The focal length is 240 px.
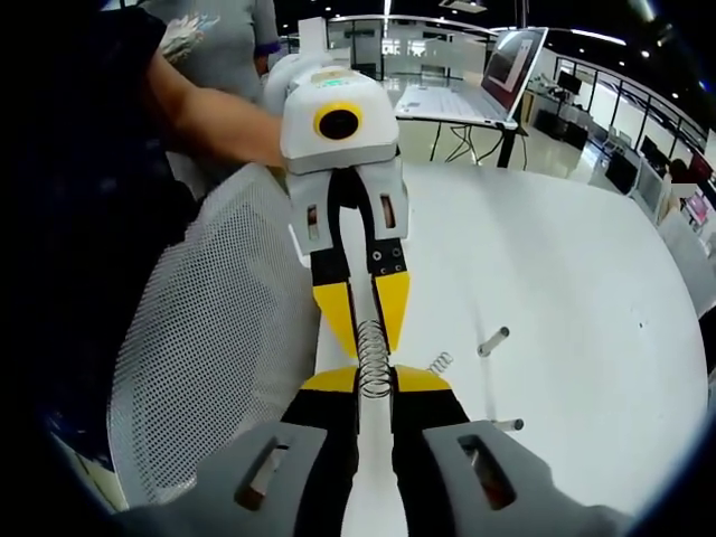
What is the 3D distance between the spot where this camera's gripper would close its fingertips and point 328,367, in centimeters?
14.1

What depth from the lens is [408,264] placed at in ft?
1.095

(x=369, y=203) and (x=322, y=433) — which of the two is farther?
(x=369, y=203)

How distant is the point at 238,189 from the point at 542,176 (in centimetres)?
73.4

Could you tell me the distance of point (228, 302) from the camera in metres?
0.213

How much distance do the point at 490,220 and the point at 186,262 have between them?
457 mm

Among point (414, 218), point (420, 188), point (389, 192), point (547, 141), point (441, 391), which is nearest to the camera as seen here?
point (441, 391)

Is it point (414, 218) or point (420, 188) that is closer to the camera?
point (414, 218)

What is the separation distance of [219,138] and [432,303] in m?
0.330

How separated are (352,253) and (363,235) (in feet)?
0.134

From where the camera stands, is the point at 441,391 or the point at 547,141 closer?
the point at 441,391

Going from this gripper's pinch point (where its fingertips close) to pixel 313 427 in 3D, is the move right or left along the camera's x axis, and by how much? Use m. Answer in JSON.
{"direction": "left", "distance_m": 0.020}

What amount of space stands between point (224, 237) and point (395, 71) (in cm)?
561.8

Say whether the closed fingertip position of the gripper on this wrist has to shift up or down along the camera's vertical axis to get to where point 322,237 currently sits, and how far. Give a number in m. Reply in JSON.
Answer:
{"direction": "up", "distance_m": 0.078}

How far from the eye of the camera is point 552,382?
0.201 meters

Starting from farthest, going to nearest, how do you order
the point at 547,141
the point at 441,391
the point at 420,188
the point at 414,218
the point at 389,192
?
the point at 547,141 > the point at 420,188 > the point at 414,218 > the point at 389,192 > the point at 441,391

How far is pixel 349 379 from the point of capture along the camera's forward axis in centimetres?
9.6

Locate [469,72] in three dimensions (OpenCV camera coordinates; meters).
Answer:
(2.264, -4.248, 3.597)

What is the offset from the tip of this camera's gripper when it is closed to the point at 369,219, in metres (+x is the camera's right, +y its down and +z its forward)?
(-0.002, -0.090, 0.025)

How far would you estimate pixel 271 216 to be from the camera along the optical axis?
268 millimetres

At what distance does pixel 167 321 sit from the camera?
0.143 metres

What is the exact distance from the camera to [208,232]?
0.193m

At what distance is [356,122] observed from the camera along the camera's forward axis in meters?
0.106

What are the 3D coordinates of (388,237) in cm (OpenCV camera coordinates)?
(1.3, -1.6, 14.7)

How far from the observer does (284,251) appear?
0.295 metres

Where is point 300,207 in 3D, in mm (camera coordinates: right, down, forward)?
(-42, -35, 141)

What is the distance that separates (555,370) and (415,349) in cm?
19.8
